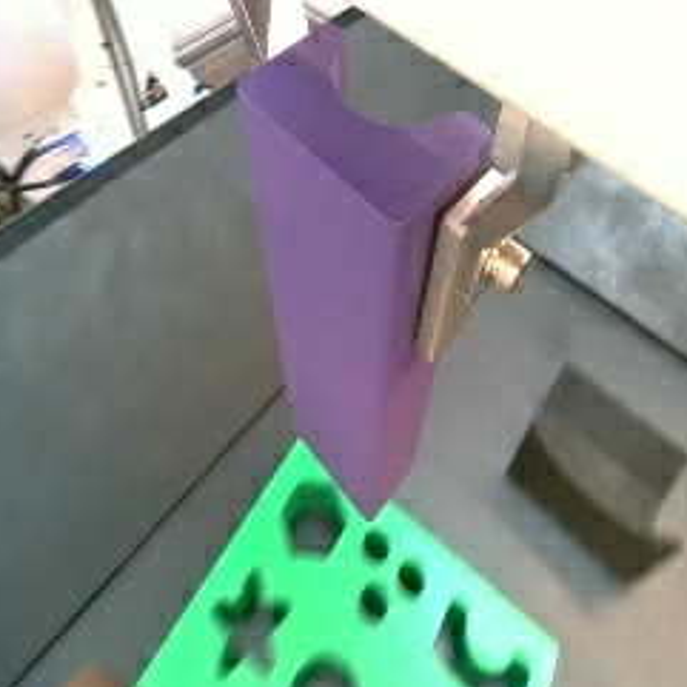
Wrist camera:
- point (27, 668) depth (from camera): 34.3 centimeters
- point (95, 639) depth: 35.5 centimeters
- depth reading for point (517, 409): 46.7 centimeters
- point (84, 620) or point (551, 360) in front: point (84, 620)
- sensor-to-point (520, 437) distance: 45.1 centimeters
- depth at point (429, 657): 31.2 centimeters
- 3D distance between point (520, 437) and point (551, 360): 8.9 centimeters
